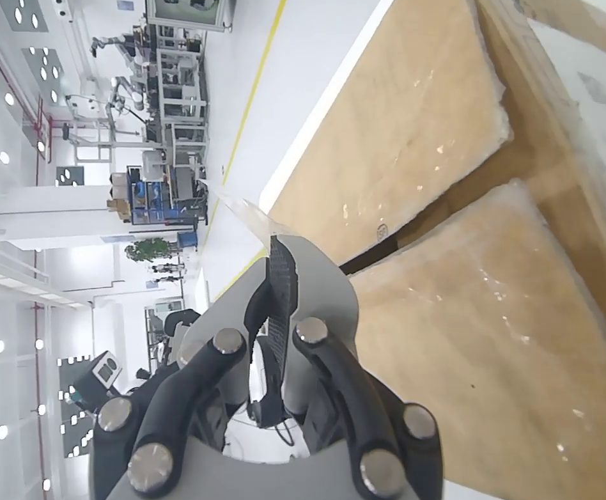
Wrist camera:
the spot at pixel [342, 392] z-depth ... 0.07 m
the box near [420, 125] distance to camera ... 0.14 m
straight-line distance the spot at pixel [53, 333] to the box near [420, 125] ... 7.78 m
